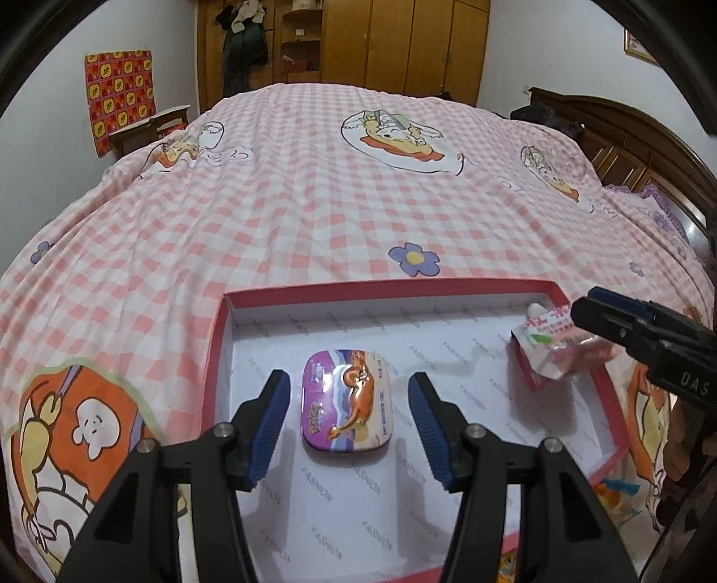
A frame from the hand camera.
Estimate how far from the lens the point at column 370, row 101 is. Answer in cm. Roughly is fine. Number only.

63

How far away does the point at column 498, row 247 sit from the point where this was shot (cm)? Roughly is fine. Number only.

29

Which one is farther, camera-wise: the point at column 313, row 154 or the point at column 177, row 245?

point at column 313, row 154

